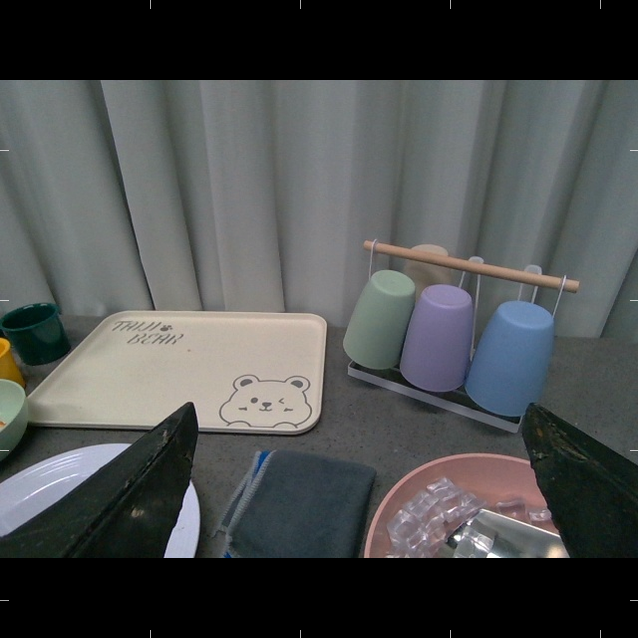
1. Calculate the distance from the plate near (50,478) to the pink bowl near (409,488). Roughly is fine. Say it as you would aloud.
Fourteen inches.
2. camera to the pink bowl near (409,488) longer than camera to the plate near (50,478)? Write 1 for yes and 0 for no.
0
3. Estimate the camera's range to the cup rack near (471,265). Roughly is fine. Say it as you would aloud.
Nineteen inches.
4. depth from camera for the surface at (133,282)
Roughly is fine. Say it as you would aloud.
Twenty-seven inches.
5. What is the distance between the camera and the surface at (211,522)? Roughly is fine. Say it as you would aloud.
Fifteen inches.
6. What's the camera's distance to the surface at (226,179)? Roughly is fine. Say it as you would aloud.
Twenty-two inches.
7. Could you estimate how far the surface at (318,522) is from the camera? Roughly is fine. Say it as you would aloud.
Fourteen inches.
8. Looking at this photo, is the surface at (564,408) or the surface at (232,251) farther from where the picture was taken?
The surface at (232,251).
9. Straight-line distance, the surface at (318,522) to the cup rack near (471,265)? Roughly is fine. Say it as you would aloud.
Thirteen inches.
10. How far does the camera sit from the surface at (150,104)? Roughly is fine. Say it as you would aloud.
Twenty inches.
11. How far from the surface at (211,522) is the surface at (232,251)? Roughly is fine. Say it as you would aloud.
Fifteen inches.
